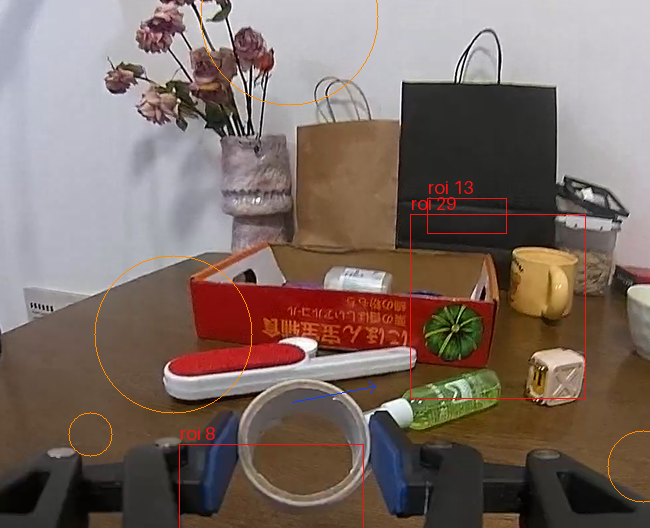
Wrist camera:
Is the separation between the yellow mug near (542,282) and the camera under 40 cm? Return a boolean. False
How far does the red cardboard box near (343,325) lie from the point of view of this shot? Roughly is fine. 50 cm
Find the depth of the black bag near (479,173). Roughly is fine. 74 cm
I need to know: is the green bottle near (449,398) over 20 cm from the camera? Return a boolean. True
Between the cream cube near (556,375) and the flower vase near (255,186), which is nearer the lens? The cream cube
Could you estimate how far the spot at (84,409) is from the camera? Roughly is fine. 39 cm
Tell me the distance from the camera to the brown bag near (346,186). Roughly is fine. 87 cm
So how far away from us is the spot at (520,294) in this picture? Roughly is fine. 63 cm
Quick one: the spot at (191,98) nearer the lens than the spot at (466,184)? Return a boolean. False
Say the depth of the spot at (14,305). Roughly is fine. 143 cm
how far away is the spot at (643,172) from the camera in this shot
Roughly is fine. 73 cm
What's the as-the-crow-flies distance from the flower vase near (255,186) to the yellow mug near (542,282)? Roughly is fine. 52 cm
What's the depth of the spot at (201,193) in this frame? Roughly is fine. 106 cm
